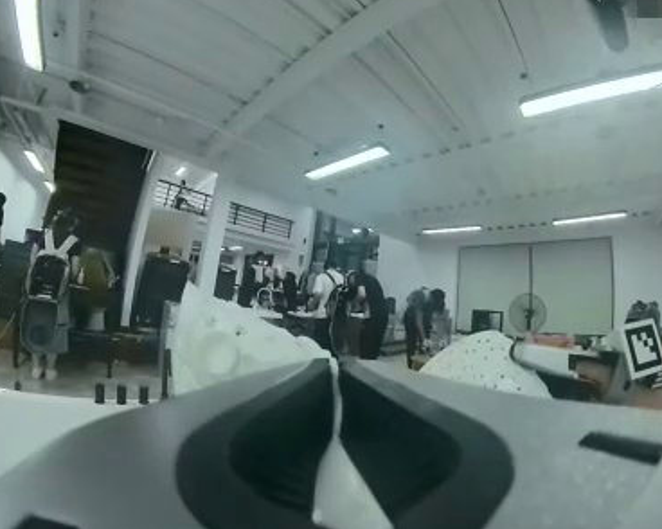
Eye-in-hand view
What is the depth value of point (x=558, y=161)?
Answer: roughly 189.6cm
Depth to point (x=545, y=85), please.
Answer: roughly 125.9cm
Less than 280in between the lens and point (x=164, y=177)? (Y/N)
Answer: Y
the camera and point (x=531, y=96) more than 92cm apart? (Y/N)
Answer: Y
